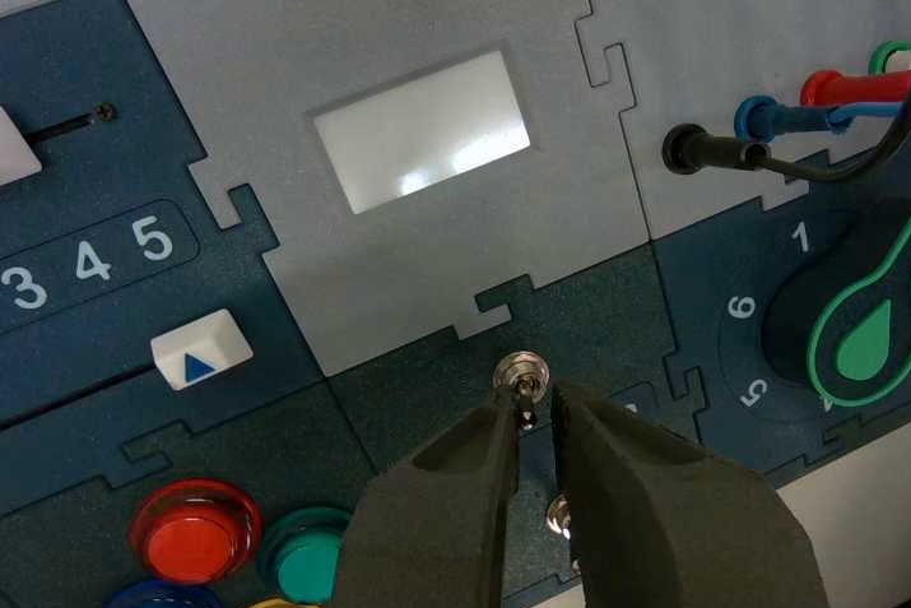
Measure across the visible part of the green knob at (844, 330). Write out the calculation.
True size ~ 5.7 cm
Edges: (835, 403), (858, 221)
Size in the image = sqrt((858 - 835)**2 + (403 - 221)**2) = 183 px
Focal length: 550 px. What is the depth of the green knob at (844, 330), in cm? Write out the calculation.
Depth = focal length * true size / size in the image = 550 * 5.7 / 183 = 17.1 cm
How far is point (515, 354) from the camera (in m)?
0.159
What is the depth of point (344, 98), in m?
0.130
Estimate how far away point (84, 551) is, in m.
0.148
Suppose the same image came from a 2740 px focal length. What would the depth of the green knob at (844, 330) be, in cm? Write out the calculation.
Depth = focal length * true size / size in the image = 2740 * 5.7 / 183 = 85.3 cm
